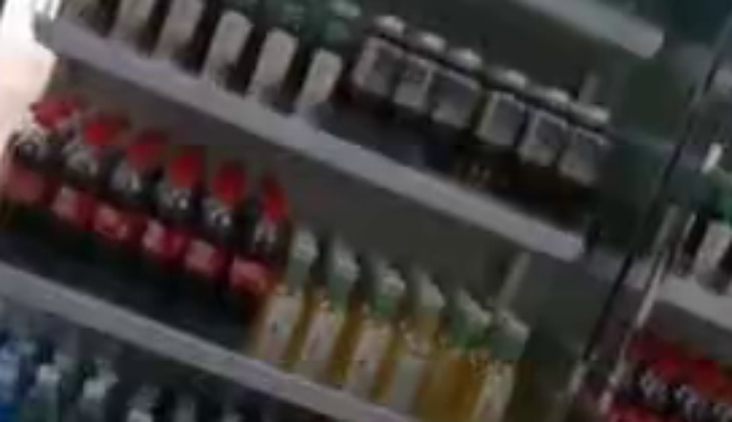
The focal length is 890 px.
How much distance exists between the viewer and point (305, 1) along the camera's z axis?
4.449 ft

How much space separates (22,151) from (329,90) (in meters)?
0.460

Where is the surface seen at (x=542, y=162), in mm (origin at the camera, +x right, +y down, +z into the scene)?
(274, -74, 1419)

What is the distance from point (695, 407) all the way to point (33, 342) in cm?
109.3

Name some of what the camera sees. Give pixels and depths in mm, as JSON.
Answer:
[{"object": "stocked bottle shelves", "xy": [348, 108], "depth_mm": 1386}]

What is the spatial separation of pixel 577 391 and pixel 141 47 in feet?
2.684

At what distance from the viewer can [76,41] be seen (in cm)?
127.7

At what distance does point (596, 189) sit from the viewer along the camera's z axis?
1440mm

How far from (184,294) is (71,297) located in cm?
17.4

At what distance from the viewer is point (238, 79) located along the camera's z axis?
1.354 m

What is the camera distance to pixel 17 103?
5.177ft

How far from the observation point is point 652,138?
1.351 meters

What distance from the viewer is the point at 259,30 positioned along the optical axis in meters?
1.340

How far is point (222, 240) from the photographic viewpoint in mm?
1325

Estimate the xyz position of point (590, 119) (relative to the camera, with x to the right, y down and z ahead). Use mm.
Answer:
(355, -143, 1444)
